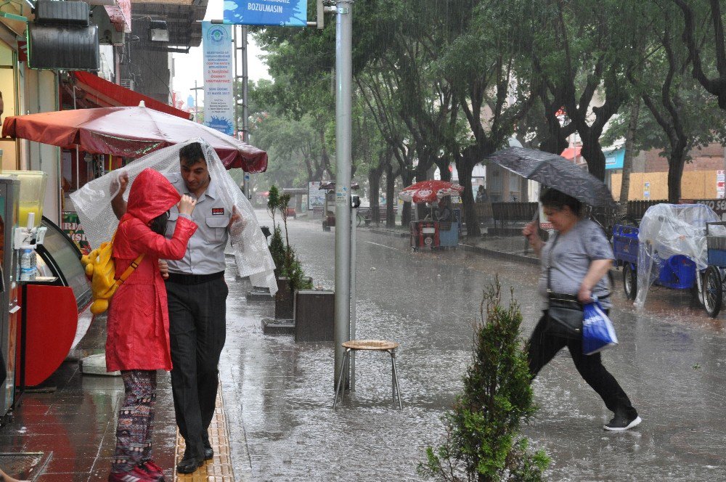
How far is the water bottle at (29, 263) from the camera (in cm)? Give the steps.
Edges: (28, 244), (28, 281)
True size ~ 24.7 cm
Size in the image = 281 - 244 = 37 px
Focal length ~ 880 px
Depth = focal length * true size / size in the image = 880 * 24.7 / 37 = 587.5 cm
